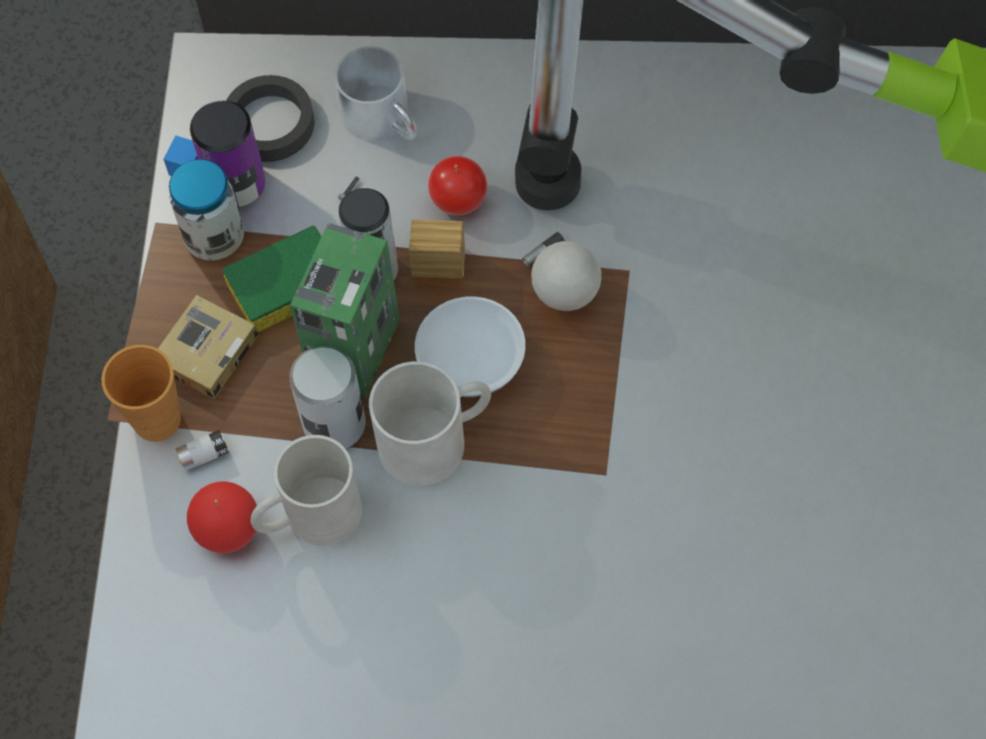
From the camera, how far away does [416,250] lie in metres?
2.02

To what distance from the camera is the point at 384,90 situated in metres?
2.17

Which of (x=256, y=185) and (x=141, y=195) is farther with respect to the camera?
(x=141, y=195)

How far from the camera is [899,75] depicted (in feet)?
5.91

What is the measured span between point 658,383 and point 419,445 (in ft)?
0.95

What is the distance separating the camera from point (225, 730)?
6.076 feet

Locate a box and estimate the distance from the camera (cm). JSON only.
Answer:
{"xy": [348, 300], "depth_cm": 186.2}

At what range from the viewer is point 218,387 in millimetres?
2004

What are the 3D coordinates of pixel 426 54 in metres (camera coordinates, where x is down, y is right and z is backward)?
(-0.366, -0.077, -2.198)

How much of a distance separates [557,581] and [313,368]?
1.071 ft

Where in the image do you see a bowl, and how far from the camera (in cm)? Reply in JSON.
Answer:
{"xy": [472, 341], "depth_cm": 202.7}

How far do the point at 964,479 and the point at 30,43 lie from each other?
1.75 meters

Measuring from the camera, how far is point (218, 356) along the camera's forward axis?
2003 millimetres

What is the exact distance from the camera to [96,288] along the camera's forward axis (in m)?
2.83

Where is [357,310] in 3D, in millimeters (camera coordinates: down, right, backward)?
(-58, -133, -1863)

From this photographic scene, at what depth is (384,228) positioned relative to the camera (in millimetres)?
1960

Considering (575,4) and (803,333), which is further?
(803,333)

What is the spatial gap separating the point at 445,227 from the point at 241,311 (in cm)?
24.0

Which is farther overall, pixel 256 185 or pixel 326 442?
pixel 256 185
